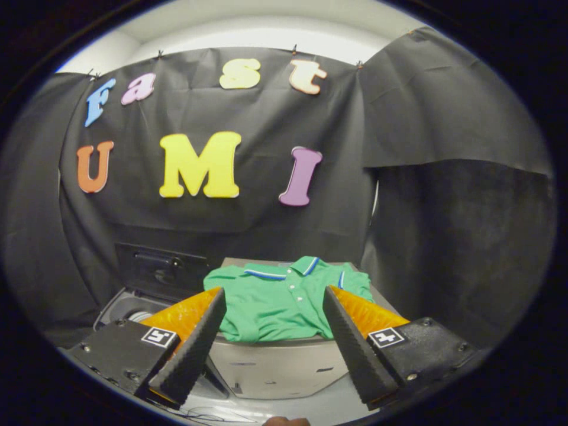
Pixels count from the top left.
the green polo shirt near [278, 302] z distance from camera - 0.287 m
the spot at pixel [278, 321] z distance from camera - 0.244 m
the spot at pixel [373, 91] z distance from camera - 0.633 m
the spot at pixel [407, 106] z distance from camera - 0.475 m
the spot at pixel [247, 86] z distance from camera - 0.665 m
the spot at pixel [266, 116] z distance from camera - 0.713 m
